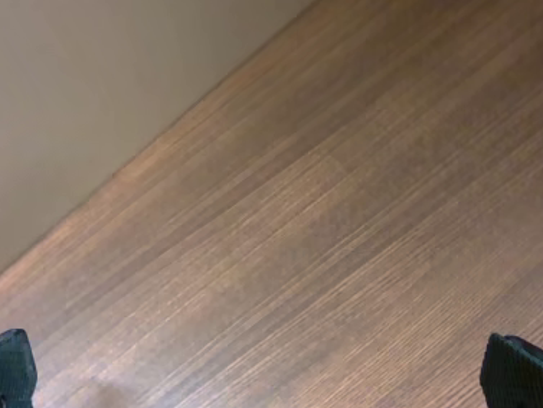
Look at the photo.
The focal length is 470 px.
[request] Depth check: which is nearer the camera, pixel x=378, y=327 or pixel x=392, y=91?
[reply] pixel x=378, y=327
[request] Find the distance between pixel x=252, y=299 and the camera.
[reply] 42.2 cm
[request] What's the depth of pixel x=398, y=43 in this frame?
[reply] 46.0 cm
[request] What's the range from the camera to pixel x=427, y=170?
[reply] 41.2 cm
[request] How much distance lies between pixel x=392, y=91 and pixel x=378, y=327, point to point?
[reply] 22.0 cm
[request] how far away is pixel x=522, y=160 from the camera in this shot
[reply] 39.1 cm
